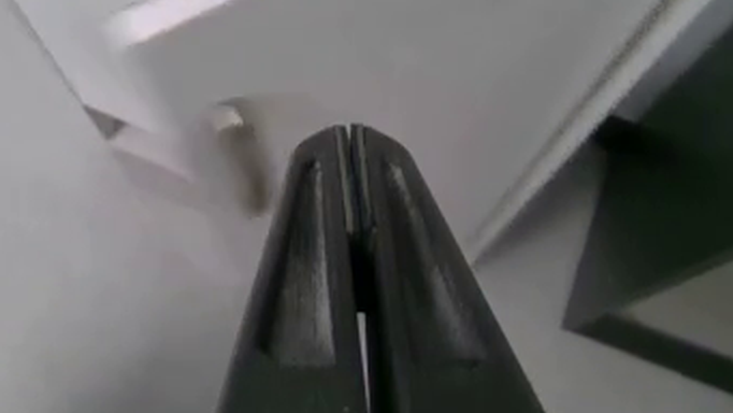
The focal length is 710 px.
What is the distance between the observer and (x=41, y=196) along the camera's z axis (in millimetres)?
1083

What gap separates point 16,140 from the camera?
1.11m

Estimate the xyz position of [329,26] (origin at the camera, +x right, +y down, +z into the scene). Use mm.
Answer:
(-14, -64, 250)

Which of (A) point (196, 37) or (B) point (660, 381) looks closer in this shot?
(A) point (196, 37)

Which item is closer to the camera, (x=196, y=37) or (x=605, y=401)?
(x=196, y=37)

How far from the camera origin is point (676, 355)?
99.2cm

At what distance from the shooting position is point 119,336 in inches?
40.79

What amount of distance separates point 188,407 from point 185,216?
0.29 metres

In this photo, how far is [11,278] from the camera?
41.25 inches

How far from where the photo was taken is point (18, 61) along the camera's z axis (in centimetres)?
113.9

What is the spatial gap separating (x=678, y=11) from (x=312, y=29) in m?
0.25

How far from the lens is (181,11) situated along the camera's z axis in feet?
0.68

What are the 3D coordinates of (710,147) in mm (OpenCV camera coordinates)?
(343, -60, 741)

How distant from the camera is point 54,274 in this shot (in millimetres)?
1054

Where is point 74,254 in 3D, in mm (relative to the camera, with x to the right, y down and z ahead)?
(-460, 76, 1063)

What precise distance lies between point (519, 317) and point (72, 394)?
0.67 meters

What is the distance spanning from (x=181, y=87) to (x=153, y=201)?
0.90 m

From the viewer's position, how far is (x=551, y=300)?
108.7 cm

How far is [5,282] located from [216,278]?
0.33 metres

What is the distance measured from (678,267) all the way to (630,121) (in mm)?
403
